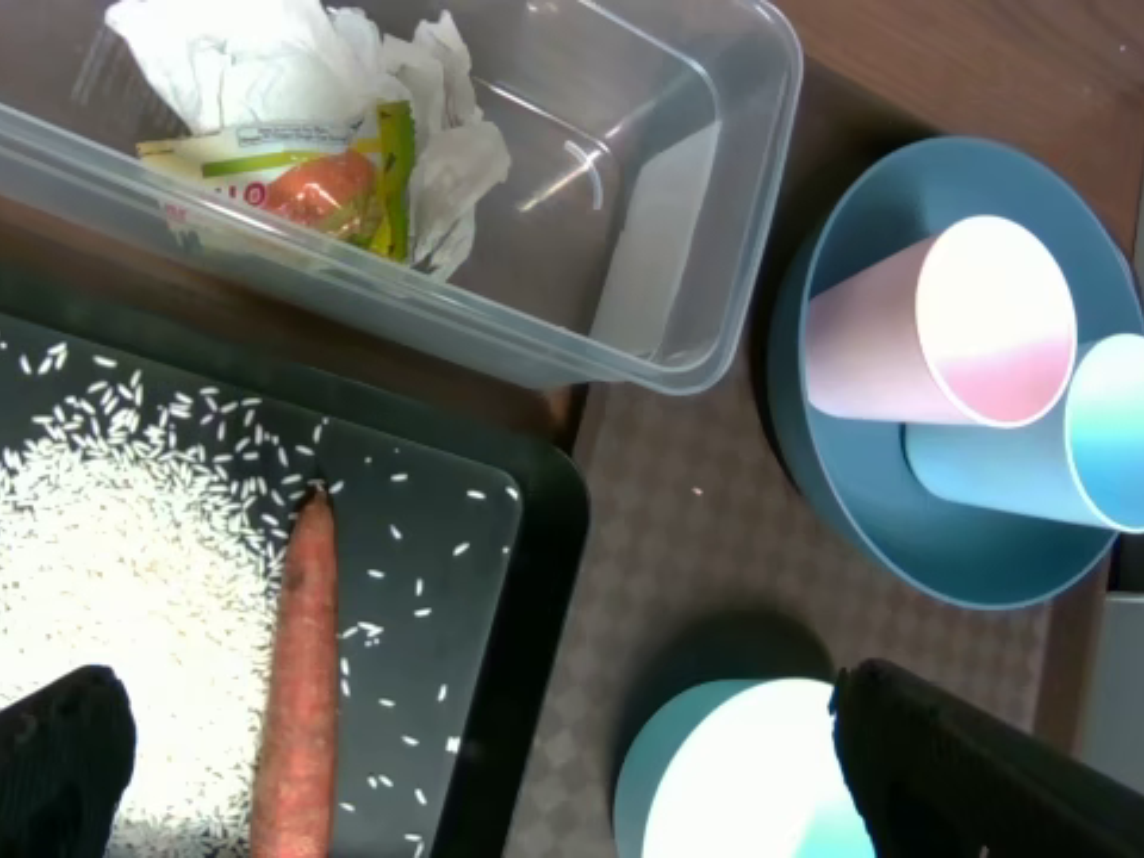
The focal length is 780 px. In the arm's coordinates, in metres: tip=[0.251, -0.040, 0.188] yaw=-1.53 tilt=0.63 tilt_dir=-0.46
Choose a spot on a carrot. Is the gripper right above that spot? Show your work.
Carrot: at (311, 778)
Spot straight below the gripper: (300, 570)
Offset right in the picture ~ 0.004 m
Offset up in the picture ~ -0.067 m
Picture right, in the arm's axes = (cos(yaw), sin(yaw)) = (cos(-1.53), sin(-1.53)) = (0.041, -0.999)
Picture up, in the arm's axes = (-sin(yaw), cos(yaw)) = (0.999, 0.041)
Move = offset right * picture right + offset up * picture up = 0.004 * (0.041, -0.999) + (-0.067) * (0.999, 0.041) = (-0.067, -0.007) m
Target = tip + move = (0.251, -0.040) + (-0.067, -0.007) = (0.184, -0.047) m
Length of the move = sqrt((-0.067)**2 + (-0.007)**2) = 0.067 m
Lined up (within 0.02 m)? 0.067 >= 0.02, so no
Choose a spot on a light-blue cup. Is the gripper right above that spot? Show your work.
Light-blue cup: at (1095, 468)
Spot straight below the gripper: (300, 570)
Offset right in the picture ~ 0.313 m
Offset up in the picture ~ 0.037 m
Picture right, in the arm's axes = (cos(yaw), sin(yaw)) = (cos(-1.53), sin(-1.53)) = (0.041, -0.999)
Picture up, in the arm's axes = (-sin(yaw), cos(yaw)) = (0.999, 0.041)
Move = offset right * picture right + offset up * picture up = 0.313 * (0.041, -0.999) + 0.037 * (0.999, 0.041) = (0.050, -0.311) m
Target = tip + move = (0.251, -0.040) + (0.050, -0.311) = (0.301, -0.351) m
Length of the move = sqrt(0.050**2 + (-0.311)**2) = 0.315 m
Lined up (within 0.02 m)? 0.315 >= 0.02, so no
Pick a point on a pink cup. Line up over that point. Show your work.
Pink cup: at (992, 313)
Spot straight below the gripper: (300, 570)
Offset right in the picture ~ 0.254 m
Offset up in the picture ~ 0.097 m
Picture right, in the arm's axes = (cos(yaw), sin(yaw)) = (cos(-1.53), sin(-1.53)) = (0.041, -0.999)
Picture up, in the arm's axes = (-sin(yaw), cos(yaw)) = (0.999, 0.041)
Move = offset right * picture right + offset up * picture up = 0.254 * (0.041, -0.999) + 0.097 * (0.999, 0.041) = (0.107, -0.250) m
Target = tip + move = (0.251, -0.040) + (0.107, -0.250) = (0.358, -0.290) m
Length of the move = sqrt(0.107**2 + (-0.250)**2) = 0.272 m
Already lined up (within 0.02 m)? 0.272 >= 0.02, so no
